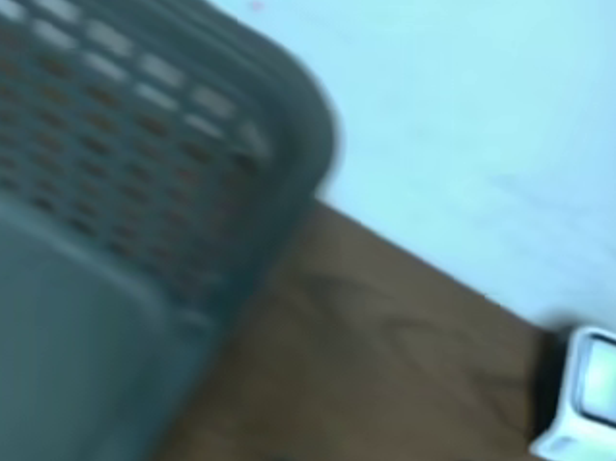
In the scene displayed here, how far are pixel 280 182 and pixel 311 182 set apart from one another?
15mm

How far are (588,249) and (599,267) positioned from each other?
0.084 ft

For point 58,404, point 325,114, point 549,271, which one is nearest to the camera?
point 325,114

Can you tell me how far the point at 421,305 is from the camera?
25.65 inches

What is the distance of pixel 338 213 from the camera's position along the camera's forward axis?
2.249ft

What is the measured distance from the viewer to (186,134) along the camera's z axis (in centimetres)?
41.2

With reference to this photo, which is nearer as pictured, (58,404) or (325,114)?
(325,114)

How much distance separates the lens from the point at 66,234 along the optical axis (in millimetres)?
531

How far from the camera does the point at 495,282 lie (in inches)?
26.30

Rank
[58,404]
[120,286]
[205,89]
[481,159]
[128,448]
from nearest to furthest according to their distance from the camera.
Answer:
1. [128,448]
2. [205,89]
3. [58,404]
4. [120,286]
5. [481,159]

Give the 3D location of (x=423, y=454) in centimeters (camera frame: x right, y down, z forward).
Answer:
(10.6, 20.5, 55.6)

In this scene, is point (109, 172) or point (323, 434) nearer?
point (109, 172)

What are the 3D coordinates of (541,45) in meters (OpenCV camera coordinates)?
(0.181, -0.143, 0.479)

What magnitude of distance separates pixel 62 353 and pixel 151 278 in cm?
8.9

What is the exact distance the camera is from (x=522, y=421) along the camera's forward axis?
0.608 meters

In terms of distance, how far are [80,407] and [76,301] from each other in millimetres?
87

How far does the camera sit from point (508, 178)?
0.571 m

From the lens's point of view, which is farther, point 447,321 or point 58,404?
point 447,321

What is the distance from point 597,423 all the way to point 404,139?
1.063ft

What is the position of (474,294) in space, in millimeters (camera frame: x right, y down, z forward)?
(185, 71, 683)

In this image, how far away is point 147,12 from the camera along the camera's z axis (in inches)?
14.46

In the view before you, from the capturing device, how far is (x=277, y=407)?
538 mm

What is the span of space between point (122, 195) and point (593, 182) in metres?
0.393
